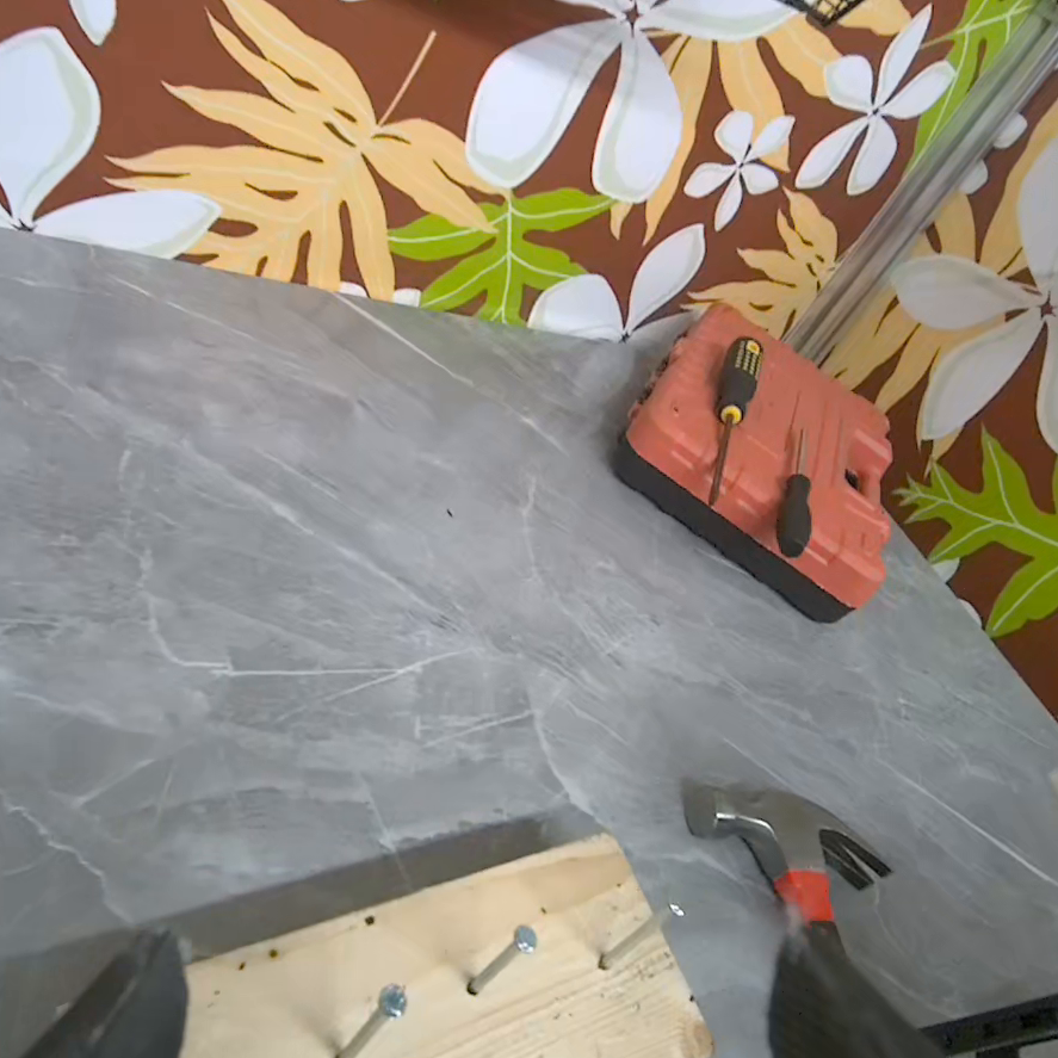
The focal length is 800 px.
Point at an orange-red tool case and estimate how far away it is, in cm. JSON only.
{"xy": [664, 457], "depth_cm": 54.3}
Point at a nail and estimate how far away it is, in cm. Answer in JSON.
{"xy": [521, 939], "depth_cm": 27.0}
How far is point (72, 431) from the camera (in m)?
0.39
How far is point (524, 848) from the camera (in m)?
0.35
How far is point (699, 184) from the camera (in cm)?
67.3
